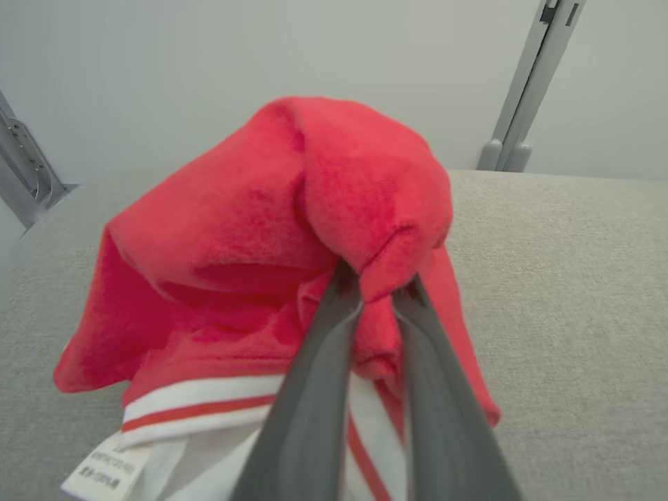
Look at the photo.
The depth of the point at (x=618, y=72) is 57.0 centimetres.
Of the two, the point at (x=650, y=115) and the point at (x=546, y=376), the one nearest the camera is the point at (x=546, y=376).
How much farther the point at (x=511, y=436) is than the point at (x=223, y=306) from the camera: 5.1 centimetres.
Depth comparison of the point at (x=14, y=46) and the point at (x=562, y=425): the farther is the point at (x=14, y=46).
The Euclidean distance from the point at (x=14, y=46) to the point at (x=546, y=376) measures 89.9 centimetres.
